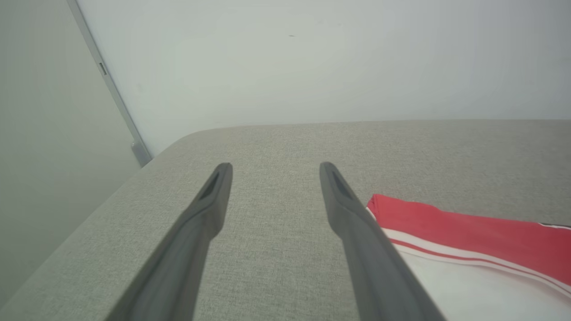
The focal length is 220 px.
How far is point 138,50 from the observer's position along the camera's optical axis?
64.7 cm

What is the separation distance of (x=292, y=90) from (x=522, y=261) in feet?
1.867

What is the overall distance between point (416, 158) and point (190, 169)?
356 millimetres

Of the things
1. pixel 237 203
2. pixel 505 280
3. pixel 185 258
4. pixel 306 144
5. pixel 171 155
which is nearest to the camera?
pixel 185 258

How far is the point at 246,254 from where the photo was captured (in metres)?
0.224

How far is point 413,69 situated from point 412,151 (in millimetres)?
336

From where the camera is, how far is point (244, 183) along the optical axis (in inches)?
12.42

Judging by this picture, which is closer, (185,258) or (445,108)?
(185,258)

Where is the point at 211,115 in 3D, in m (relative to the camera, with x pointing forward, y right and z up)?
(0.732, -0.247, 0.153)

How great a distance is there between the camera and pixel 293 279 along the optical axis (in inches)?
7.82

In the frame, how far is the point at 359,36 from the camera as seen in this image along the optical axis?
522mm

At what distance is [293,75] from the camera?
60.5 centimetres

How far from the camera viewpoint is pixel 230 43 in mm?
586

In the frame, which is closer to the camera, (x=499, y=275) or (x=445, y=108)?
(x=499, y=275)

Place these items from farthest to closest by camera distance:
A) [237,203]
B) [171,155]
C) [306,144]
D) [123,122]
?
[123,122]
[171,155]
[306,144]
[237,203]

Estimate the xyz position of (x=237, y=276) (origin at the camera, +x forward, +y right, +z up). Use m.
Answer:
(0.208, -0.045, -0.109)

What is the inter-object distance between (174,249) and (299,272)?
163mm

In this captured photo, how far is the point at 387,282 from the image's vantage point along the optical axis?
5.6 centimetres

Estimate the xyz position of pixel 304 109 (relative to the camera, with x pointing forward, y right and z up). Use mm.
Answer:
(655, 57, 154)

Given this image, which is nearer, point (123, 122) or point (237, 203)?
point (237, 203)

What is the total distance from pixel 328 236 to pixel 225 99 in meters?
0.583

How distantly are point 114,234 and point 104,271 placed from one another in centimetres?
5.5

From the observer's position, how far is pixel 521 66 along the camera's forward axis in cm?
49.4
